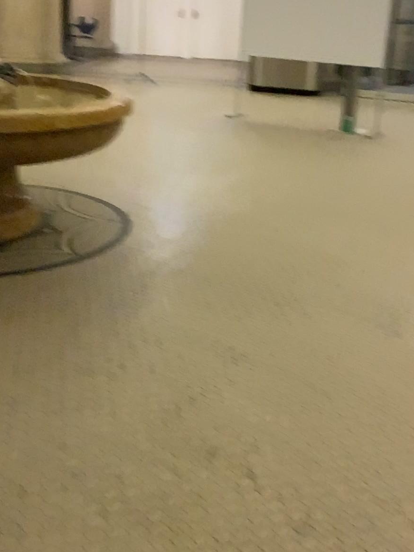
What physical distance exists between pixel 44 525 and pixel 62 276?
1.91 meters

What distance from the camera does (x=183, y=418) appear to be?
259 centimetres

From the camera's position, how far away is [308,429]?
2.57 metres

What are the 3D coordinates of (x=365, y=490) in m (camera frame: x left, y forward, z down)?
(-0.47, 2.27, 0.63)

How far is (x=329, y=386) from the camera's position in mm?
2851

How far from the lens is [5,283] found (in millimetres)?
3694

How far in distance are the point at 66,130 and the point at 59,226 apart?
858mm

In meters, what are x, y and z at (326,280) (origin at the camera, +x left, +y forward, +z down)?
(-0.62, 3.93, 0.02)

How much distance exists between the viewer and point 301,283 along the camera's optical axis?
3.86 m

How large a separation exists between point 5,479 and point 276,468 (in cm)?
80

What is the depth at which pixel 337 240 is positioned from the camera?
179 inches

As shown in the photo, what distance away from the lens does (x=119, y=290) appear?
12.0 ft

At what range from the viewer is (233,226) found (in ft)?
15.4

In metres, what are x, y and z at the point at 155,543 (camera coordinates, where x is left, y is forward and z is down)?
(0.13, 2.01, 0.69)

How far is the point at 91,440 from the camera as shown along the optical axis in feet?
8.00
